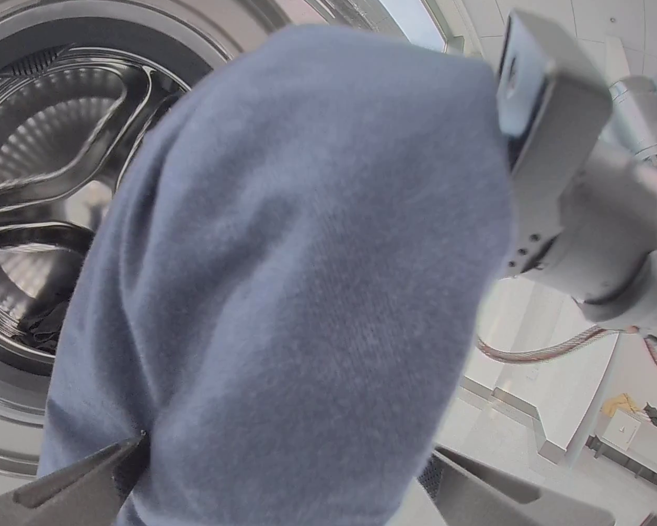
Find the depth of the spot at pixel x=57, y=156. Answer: approximately 26.9 cm
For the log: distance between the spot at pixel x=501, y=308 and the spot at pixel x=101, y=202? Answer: approximately 255.3 cm
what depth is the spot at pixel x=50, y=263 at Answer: approximately 28.9 cm
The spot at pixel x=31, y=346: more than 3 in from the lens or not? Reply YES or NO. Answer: YES
